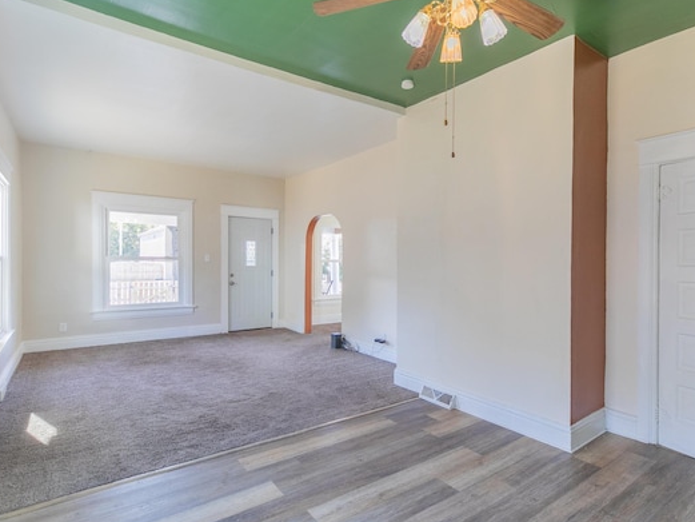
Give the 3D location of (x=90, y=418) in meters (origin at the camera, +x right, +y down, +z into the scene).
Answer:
(-2.00, 1.23, 3.21)

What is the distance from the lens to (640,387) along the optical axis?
2.70m

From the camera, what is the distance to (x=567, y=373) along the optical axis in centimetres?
262

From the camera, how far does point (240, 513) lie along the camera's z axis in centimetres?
201

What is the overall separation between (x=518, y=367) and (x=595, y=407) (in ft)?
1.96

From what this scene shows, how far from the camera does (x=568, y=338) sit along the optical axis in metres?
2.62

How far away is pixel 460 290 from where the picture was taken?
11.0 ft

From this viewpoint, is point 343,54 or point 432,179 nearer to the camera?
point 343,54

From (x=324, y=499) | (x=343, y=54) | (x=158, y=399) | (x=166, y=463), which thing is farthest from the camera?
(x=158, y=399)

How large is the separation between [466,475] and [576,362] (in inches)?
43.1

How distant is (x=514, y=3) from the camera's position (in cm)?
163

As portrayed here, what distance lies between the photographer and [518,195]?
116 inches

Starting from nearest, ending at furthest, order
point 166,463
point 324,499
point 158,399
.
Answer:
point 324,499
point 166,463
point 158,399

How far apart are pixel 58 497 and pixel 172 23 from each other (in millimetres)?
2896

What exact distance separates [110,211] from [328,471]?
5246mm

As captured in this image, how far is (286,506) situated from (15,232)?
4.81 meters

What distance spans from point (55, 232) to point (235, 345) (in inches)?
111

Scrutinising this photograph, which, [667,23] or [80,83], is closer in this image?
[667,23]

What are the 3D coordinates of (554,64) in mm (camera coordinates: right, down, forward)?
(1439, -1360, 2725)

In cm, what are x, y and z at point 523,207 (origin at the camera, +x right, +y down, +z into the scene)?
(131, -39, 290)

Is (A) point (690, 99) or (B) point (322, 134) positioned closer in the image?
(A) point (690, 99)

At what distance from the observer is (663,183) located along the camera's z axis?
261 centimetres

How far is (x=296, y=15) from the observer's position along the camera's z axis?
102 inches
